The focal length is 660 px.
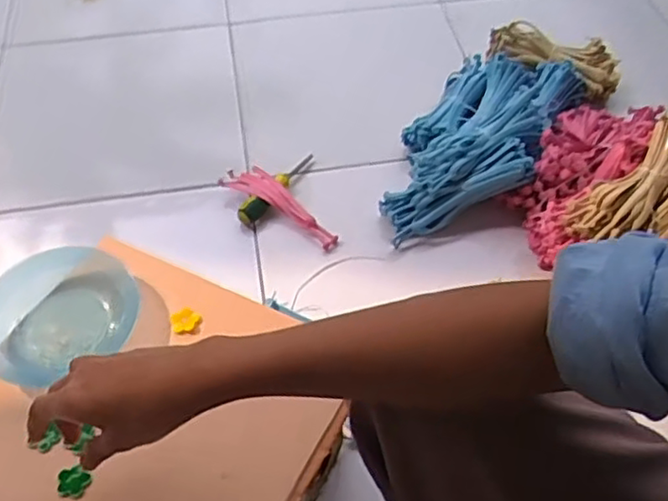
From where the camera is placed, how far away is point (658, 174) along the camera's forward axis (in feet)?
2.462

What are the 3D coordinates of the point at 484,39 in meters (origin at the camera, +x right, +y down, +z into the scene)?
(0.287, -0.400, 1.279)

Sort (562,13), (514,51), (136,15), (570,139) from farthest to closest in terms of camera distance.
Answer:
(136,15)
(562,13)
(514,51)
(570,139)

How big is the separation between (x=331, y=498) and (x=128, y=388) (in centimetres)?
38.0

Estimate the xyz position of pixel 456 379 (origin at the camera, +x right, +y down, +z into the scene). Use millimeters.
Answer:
(68, 72, 366)

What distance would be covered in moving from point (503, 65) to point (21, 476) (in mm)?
823

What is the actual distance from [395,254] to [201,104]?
108.8 cm

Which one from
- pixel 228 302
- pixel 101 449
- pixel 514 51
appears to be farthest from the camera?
pixel 514 51

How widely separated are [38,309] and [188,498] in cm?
20.7

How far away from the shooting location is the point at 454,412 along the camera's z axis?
0.373 m

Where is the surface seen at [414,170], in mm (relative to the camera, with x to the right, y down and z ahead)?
(108, -106, 900)

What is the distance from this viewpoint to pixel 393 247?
2.941 feet

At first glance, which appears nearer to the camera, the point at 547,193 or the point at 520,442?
the point at 520,442

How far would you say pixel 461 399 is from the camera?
369 mm

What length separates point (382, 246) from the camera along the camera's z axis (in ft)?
2.948

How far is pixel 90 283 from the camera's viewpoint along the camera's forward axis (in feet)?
1.869

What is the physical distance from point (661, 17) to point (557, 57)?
0.399 metres

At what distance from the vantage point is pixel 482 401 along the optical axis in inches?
14.50

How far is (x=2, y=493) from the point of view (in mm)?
476

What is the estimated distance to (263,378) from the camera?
373 millimetres

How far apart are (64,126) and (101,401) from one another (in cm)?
163.6

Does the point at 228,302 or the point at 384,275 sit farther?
the point at 384,275

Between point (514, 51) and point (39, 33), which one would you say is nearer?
point (514, 51)
